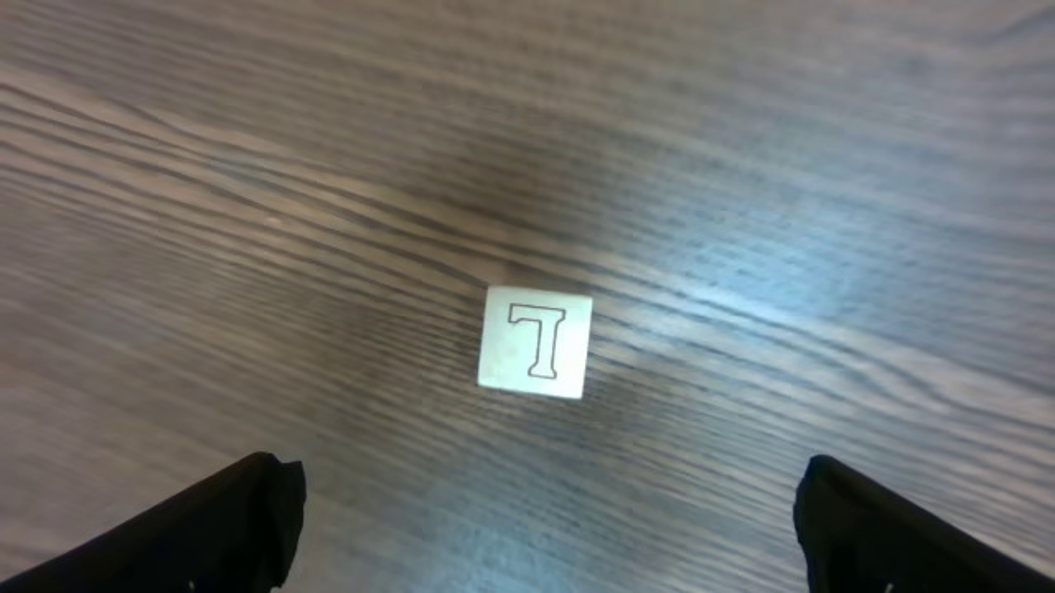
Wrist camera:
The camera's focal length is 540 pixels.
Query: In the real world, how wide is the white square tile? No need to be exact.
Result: About 0.03 metres
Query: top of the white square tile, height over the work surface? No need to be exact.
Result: About 0.03 metres
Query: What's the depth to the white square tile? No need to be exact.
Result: About 0.15 metres
